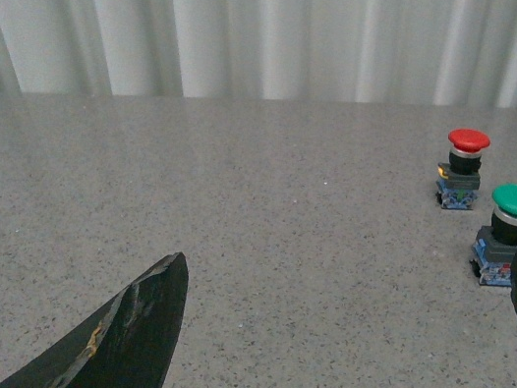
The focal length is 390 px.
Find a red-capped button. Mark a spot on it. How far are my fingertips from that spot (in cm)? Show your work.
Where the fingertips would meet: pixel (340, 262), depth ≈ 10.2 cm
Red-capped button: pixel (467, 139), depth ≈ 37.0 cm
Forward = object depth - fingertip depth = 37.0 - 10.2 = 26.8 cm
Right of the fingertips ≈ 14.3 cm
Down from the fingertips ≈ -5.9 cm
Straight-line distance = sqrt(forward^2 + right^2 + down^2) = sqrt(26.8^2 + 14.3^2 + (-5.9)^2) = 30.9 cm
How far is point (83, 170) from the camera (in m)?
0.458
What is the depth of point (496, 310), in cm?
28.5
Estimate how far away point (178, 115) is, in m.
0.625
